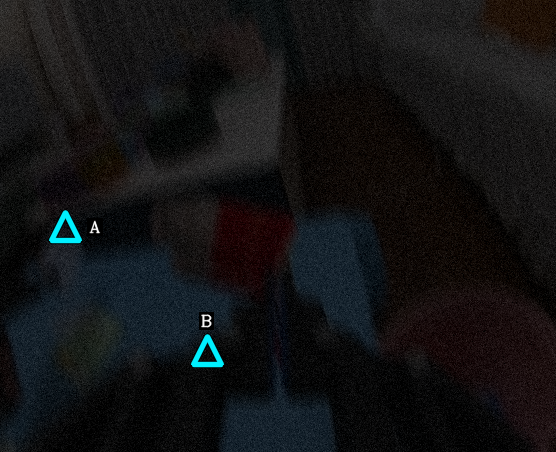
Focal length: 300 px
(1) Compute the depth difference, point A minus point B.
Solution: 15.6 inches.
